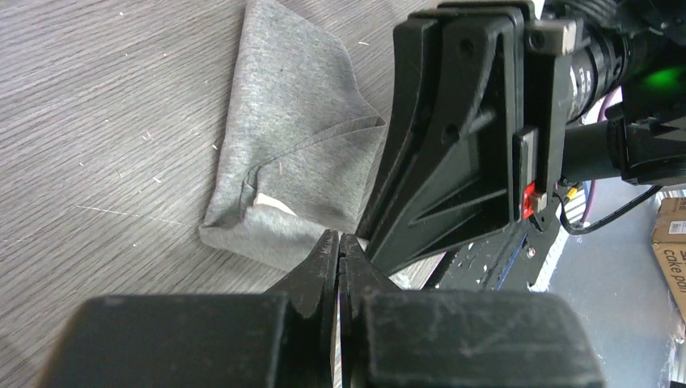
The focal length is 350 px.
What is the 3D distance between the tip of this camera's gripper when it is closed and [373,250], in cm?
2.3

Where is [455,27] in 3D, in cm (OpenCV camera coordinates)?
(4.2, -6.4, 13.1)

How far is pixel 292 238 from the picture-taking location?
0.19m

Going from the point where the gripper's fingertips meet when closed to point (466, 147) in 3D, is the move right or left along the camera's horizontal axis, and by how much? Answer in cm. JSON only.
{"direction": "right", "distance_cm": 5.7}

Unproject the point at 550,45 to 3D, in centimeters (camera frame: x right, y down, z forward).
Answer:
(7.4, -5.4, 12.3)

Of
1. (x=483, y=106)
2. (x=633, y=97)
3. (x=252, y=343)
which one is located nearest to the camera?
(x=252, y=343)

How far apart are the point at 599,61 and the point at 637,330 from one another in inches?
21.64

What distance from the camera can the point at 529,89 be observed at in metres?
0.14

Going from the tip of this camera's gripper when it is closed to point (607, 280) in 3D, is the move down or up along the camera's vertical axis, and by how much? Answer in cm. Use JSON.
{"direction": "down", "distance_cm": 9.8}

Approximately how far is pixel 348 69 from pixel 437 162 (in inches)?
5.19

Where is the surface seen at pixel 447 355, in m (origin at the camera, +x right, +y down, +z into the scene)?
(0.009, 0.014, 0.031)

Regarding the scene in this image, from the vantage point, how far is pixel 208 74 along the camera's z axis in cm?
19.4

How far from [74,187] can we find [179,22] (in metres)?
0.10

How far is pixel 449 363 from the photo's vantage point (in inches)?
1.19

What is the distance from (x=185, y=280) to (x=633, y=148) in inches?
15.48

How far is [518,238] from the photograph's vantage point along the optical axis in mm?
353

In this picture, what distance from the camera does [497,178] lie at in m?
0.16

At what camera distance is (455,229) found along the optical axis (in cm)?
18.0

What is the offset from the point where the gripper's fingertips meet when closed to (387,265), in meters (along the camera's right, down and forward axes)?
(0.024, 0.016, 0.019)

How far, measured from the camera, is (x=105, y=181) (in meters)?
0.16

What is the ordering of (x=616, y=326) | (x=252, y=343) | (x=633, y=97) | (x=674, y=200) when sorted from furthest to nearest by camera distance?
1. (x=674, y=200)
2. (x=616, y=326)
3. (x=633, y=97)
4. (x=252, y=343)

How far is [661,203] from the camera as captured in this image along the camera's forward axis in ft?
2.05

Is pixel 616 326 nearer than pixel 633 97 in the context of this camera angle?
No

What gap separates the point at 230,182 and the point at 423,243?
0.11 metres

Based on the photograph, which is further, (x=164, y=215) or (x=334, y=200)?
(x=334, y=200)

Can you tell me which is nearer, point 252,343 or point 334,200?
point 252,343

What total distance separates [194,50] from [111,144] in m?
0.07
